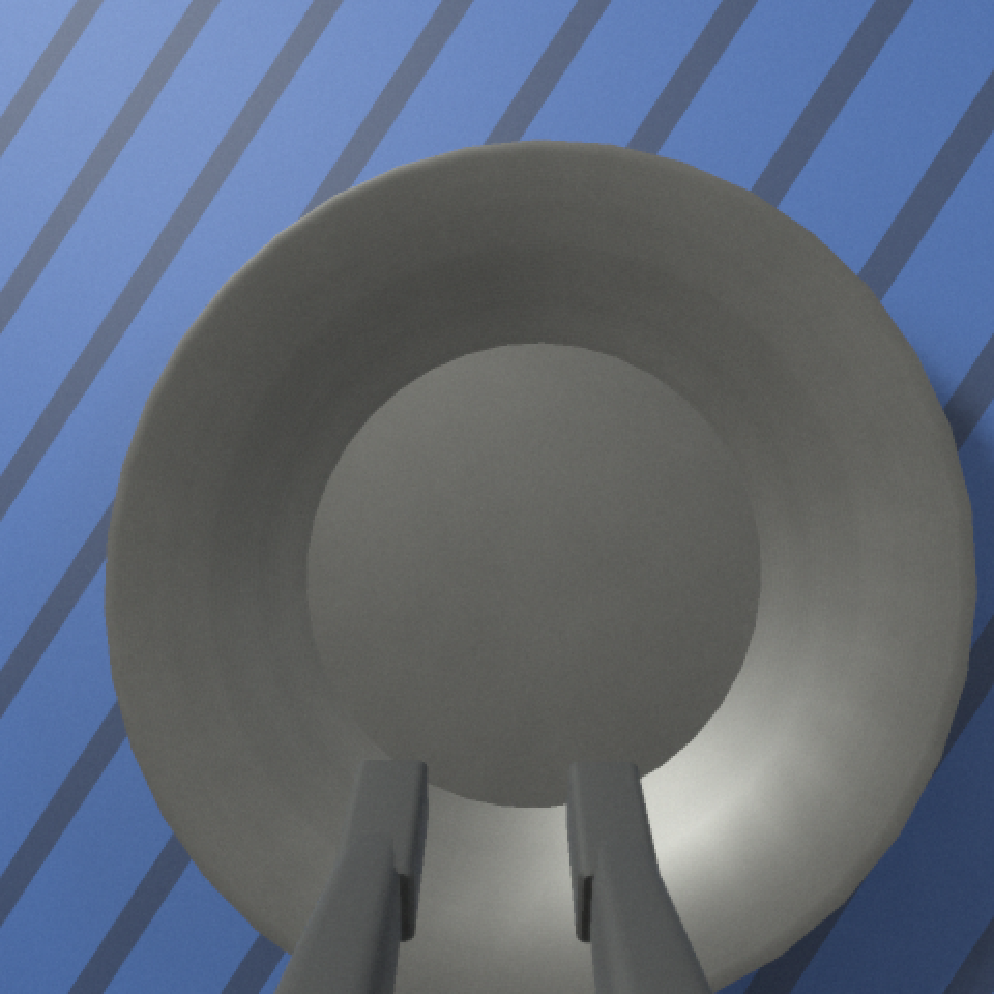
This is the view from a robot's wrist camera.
Along the approach direction, how far is the plate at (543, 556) past the fingertips?
A) 35 cm
B) 21 cm
C) 12 cm
D) 7 cm
C
Is the surface at (40, 446) right of the gripper or left of it?
A) left
B) right
A
How far should you strafe to line up with the plate? Roughly is fine.
Right by 1 cm
